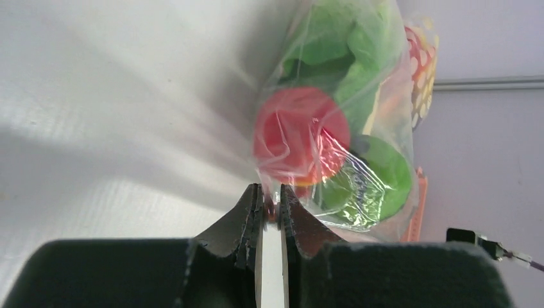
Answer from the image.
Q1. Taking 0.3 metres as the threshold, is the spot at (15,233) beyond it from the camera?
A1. no

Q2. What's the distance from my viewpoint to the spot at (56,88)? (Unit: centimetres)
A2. The depth is 14.2 centimetres.

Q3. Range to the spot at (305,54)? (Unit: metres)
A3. Around 0.241 metres.

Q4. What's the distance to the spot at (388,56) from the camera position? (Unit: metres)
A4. Estimated at 0.260 metres.

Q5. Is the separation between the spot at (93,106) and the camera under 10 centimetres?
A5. no

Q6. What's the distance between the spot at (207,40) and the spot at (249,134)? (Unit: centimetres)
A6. Looks like 8.9 centimetres.

